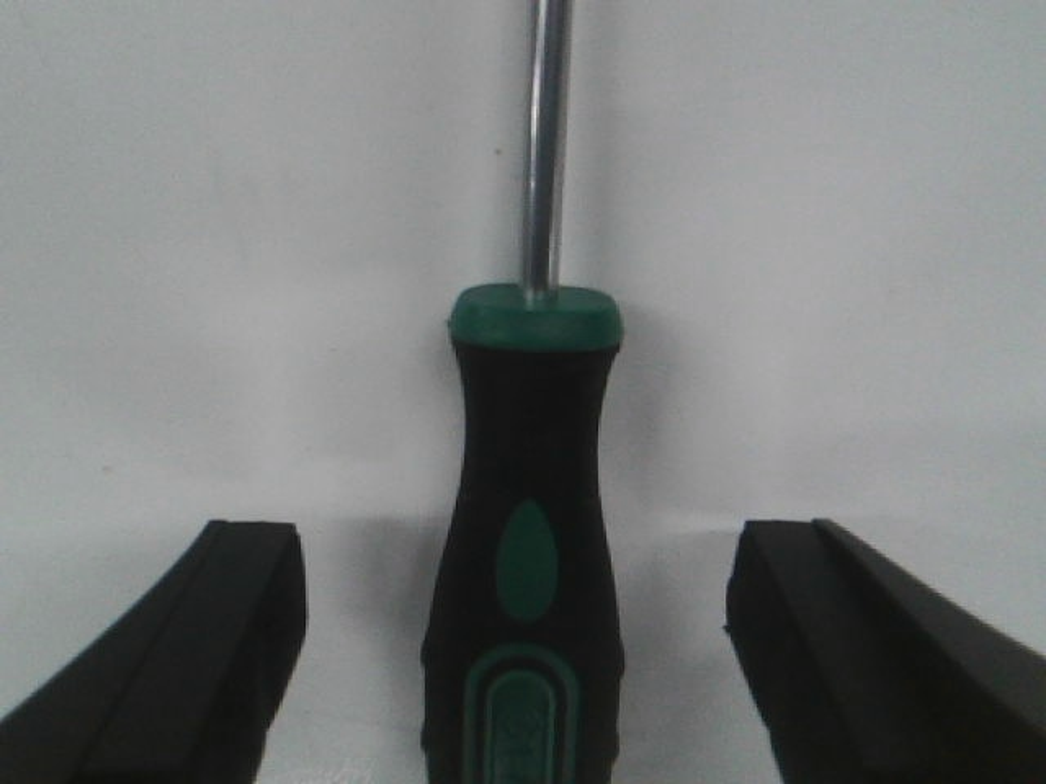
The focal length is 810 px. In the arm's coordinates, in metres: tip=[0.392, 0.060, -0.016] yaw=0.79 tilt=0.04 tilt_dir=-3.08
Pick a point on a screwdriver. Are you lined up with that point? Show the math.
Screwdriver: at (520, 652)
Where the gripper would land: (523, 569)
Offset right in the image: about 0.000 m
Offset up in the image: about -0.010 m
Image right, in the arm's axes = (cos(yaw), sin(yaw)) = (cos(0.79), sin(0.79)) = (0.704, 0.710)
Image up, in the arm's axes = (-sin(yaw), cos(yaw)) = (-0.710, 0.704)
Move = offset right * image right + offset up * image up = 0.000 * (0.704, 0.710) + (-0.010) * (-0.710, 0.704) = (0.007, -0.007) m
New position = tip + move = (0.392, 0.060) + (0.007, -0.007) = (0.399, 0.053) m
Length of the move = sqrt(0.007^2 + (-0.007)^2) = 0.010 m
Lined up (within 0.02 m)? 0.010 < 0.02, so yes
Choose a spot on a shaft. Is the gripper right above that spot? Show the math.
Shaft: at (549, 64)
Where the gripper would land: (523, 569)
Offset right in the image: about 0.001 m
Offset up in the image: about 0.071 m
Image right, in the arm's axes = (cos(yaw), sin(yaw)) = (cos(0.79), sin(0.79)) = (0.704, 0.710)
Image up, in the arm's axes = (-sin(yaw), cos(yaw)) = (-0.710, 0.704)
Move = offset right * image right + offset up * image up = 0.001 * (0.704, 0.710) + 0.071 * (-0.710, 0.704) = (-0.050, 0.051) m
New position = tip + move = (0.392, 0.060) + (-0.050, 0.051) = (0.342, 0.111) m
Length of the move = sqrt((-0.050)^2 + 0.051^2) = 0.071 m
Lined up (within 0.02 m)? 0.071 >= 0.02, so no
